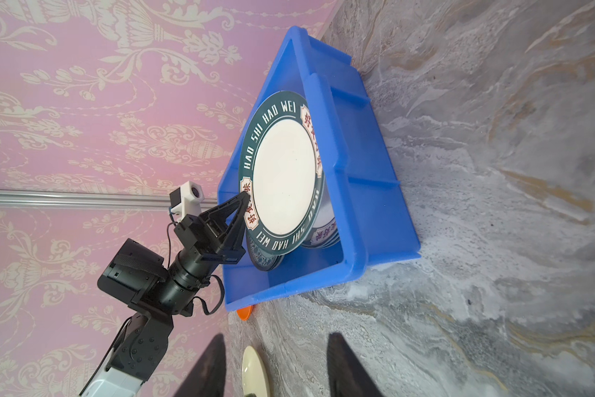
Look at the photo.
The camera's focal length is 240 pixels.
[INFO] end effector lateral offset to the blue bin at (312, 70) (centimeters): right by 3.8
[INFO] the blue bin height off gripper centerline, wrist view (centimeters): up by 9.4
